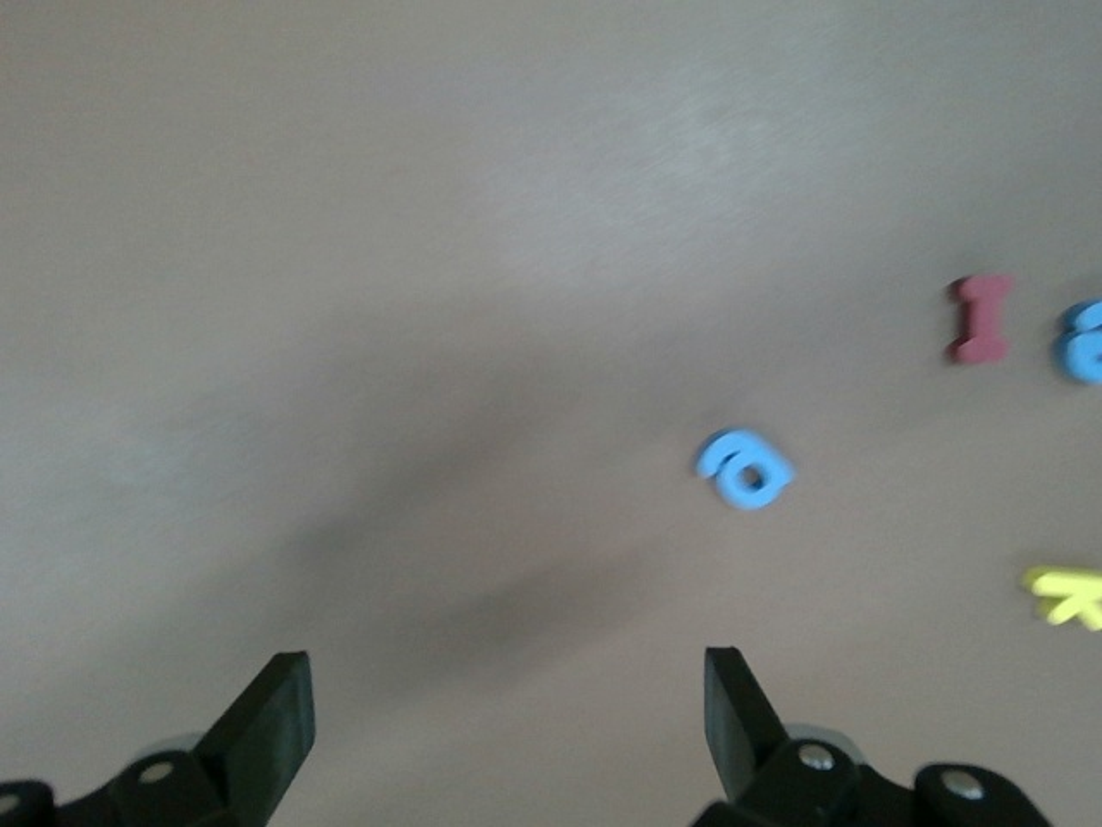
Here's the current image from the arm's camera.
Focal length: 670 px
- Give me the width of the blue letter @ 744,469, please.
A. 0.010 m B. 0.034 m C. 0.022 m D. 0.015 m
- B. 0.034 m
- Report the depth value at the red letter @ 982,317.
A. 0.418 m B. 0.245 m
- B. 0.245 m
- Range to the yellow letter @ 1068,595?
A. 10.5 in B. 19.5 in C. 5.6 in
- A. 10.5 in
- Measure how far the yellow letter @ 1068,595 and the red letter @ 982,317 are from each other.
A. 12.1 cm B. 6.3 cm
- A. 12.1 cm
